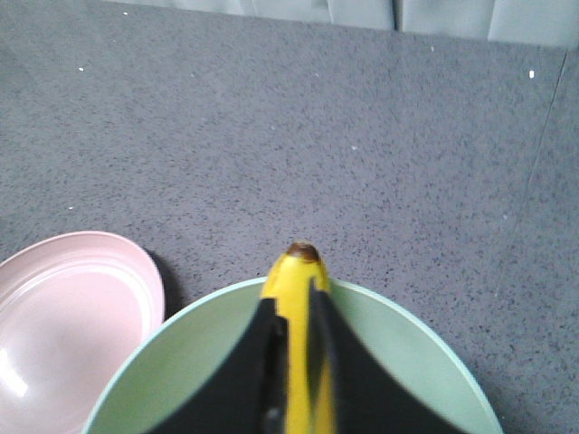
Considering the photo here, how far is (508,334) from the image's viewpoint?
295mm

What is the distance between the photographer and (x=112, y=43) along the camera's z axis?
0.65 m

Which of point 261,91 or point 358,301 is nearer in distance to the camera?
point 358,301

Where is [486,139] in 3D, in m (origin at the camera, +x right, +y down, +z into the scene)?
(0.174, -0.061, 0.401)

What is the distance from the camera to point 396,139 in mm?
422

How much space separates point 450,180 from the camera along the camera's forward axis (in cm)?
38.1

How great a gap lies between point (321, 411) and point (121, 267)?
331mm

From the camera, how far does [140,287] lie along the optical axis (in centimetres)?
36.1

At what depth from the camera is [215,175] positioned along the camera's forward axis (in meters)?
0.44

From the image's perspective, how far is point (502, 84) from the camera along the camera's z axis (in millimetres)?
439

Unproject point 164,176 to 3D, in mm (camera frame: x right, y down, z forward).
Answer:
(-131, -31, 451)

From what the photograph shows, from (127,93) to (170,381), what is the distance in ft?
1.35

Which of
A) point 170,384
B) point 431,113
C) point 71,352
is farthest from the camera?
point 431,113

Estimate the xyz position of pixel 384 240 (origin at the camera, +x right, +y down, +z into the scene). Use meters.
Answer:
(0.073, 0.026, 0.357)

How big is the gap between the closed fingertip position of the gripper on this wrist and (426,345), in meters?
0.12

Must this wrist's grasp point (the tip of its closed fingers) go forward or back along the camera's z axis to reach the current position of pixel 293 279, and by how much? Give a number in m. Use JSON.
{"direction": "forward", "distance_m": 0.038}

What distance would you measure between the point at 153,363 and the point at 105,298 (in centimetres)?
14.3

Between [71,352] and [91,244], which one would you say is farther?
[91,244]

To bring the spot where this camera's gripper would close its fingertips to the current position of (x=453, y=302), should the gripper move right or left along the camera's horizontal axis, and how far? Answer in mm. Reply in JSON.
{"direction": "right", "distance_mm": 113}

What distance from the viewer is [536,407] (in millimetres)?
266

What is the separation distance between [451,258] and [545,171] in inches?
4.54

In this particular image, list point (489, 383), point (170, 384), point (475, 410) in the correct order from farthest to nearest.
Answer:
point (489, 383) > point (170, 384) > point (475, 410)

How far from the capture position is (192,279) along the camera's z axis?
36.6cm

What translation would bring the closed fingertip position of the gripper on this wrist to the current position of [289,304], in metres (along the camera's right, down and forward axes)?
(-0.002, 0.000, 0.030)

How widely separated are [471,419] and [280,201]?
0.811ft

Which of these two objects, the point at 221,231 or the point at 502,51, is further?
the point at 502,51

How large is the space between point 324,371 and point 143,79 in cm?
56.6
